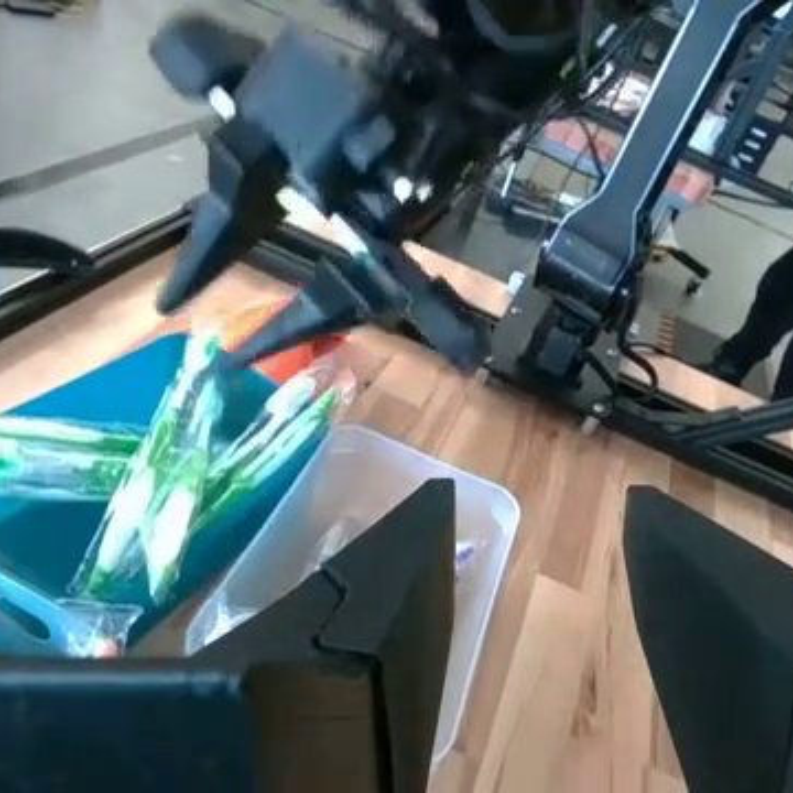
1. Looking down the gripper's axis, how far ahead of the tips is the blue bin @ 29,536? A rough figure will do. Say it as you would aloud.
Eight inches.
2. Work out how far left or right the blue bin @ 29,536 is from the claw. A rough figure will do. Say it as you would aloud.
Nine inches left.
